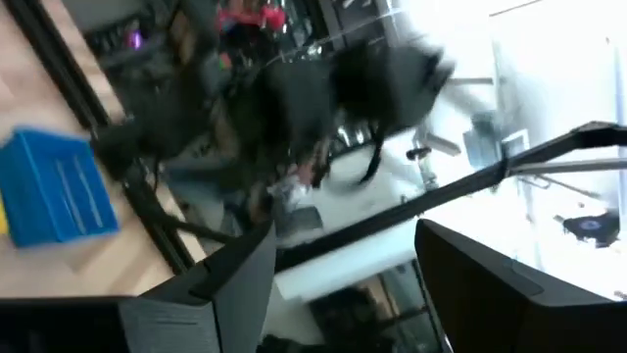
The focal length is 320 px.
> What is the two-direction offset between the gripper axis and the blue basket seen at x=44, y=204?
Left: 33.6cm, down: 10.1cm
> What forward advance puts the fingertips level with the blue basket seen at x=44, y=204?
24.5cm
